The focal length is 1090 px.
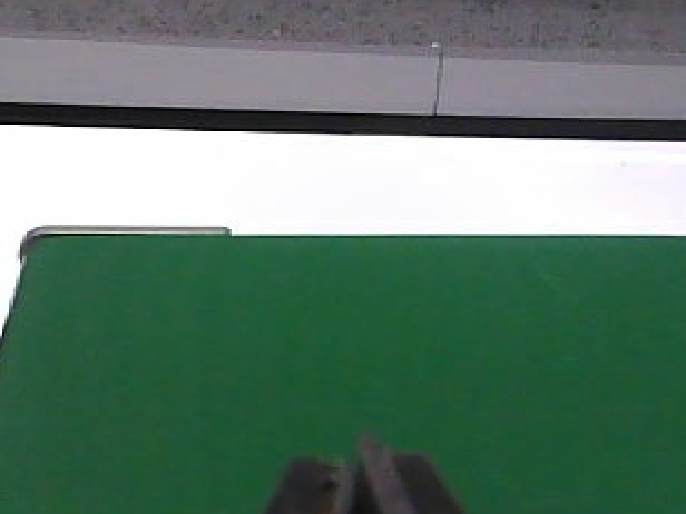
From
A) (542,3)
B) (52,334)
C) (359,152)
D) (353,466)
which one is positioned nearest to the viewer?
(353,466)

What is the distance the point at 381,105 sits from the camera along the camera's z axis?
611 mm

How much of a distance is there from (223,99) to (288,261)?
219mm

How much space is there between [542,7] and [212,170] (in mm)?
191

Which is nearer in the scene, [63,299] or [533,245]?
[63,299]

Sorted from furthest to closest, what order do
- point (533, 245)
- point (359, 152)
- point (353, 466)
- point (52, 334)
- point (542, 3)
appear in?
point (359, 152)
point (542, 3)
point (533, 245)
point (52, 334)
point (353, 466)

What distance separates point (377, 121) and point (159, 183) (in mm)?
131

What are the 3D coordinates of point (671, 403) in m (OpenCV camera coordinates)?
(0.109, 0.049, 0.363)

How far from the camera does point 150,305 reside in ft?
1.282

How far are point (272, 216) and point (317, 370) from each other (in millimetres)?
195

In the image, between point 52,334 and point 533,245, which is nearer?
point 52,334

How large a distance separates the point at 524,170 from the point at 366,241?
7.64 inches

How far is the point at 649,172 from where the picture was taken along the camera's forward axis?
59.5 cm

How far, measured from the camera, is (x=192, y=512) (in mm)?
319

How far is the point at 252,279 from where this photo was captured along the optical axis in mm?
406

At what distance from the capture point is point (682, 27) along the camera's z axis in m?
0.575

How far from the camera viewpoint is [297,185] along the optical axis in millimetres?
575

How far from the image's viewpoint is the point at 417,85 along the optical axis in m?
0.601

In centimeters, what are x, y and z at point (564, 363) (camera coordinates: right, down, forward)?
(7.6, 3.7, 37.6)

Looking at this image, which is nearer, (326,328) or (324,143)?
(326,328)

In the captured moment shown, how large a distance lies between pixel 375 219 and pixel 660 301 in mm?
185

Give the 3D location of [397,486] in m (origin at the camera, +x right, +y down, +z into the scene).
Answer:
(0.005, 0.023, 0.109)

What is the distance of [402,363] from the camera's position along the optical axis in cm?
37.3
